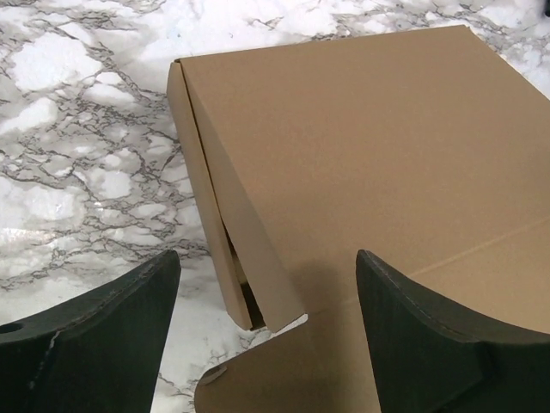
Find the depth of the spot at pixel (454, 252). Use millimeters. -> Roughly 188 mm
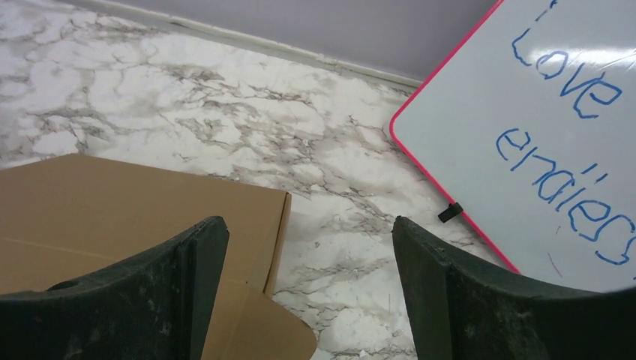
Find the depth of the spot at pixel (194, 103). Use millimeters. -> Roughly 487 mm
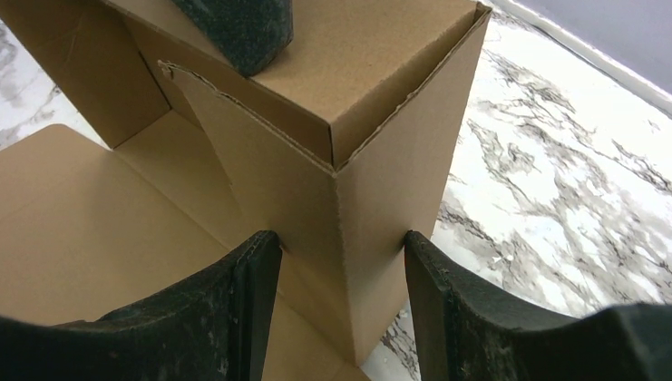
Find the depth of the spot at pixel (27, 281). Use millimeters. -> Roughly 257 mm
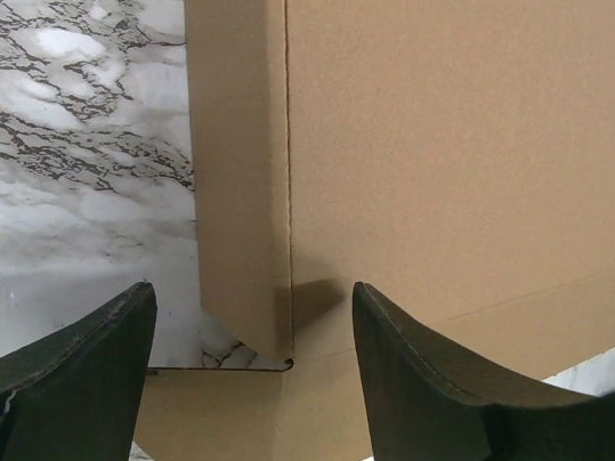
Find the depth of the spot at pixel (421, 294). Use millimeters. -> Roughly 176 mm
